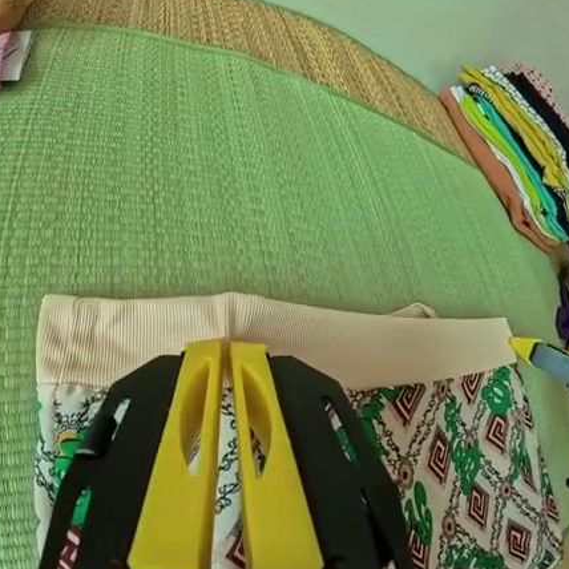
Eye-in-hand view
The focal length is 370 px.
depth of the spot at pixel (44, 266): 27.8 cm
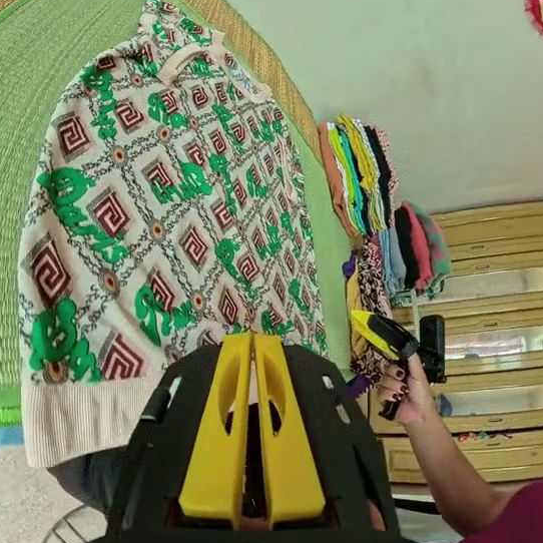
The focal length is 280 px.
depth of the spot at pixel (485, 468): 146.0 cm
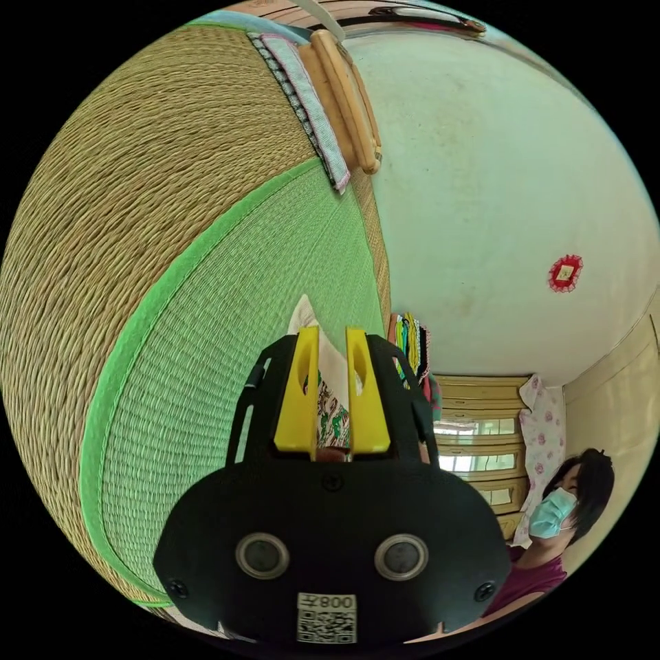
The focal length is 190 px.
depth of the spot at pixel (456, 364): 198.3 cm
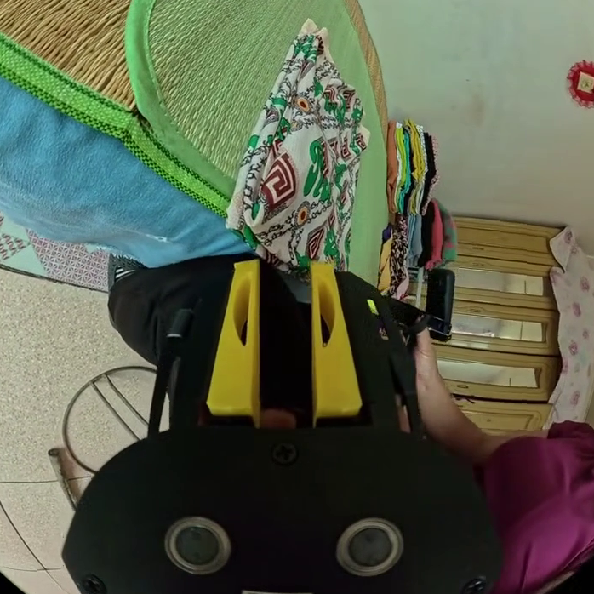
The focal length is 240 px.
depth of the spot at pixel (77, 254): 54.1 cm
